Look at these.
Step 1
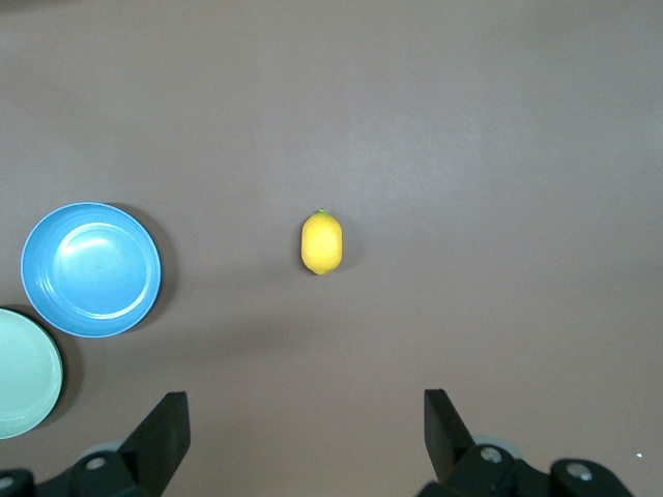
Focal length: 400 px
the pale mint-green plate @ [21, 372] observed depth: 59.8 centimetres
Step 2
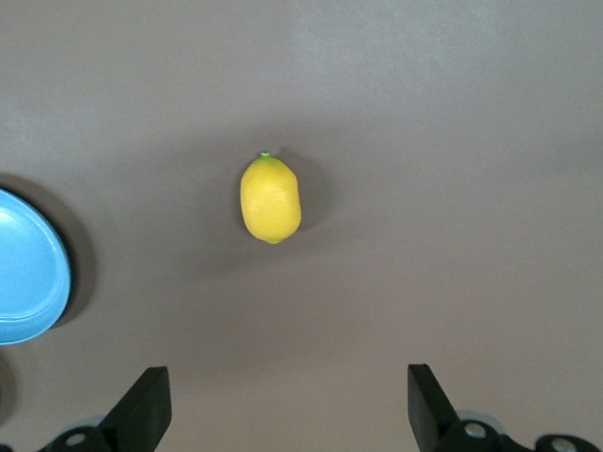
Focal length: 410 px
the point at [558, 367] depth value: 50.0 centimetres
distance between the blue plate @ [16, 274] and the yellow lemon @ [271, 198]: 32.5 centimetres
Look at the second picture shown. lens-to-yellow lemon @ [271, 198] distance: 39.3 centimetres
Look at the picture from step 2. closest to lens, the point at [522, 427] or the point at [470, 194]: The point at [470, 194]
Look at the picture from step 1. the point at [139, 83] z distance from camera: 57.7 centimetres
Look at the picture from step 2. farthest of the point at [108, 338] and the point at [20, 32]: The point at [108, 338]
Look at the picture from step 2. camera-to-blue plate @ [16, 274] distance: 47.9 centimetres
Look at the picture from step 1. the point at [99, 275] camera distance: 59.3 centimetres
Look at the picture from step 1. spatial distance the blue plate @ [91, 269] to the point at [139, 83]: 28.1 centimetres
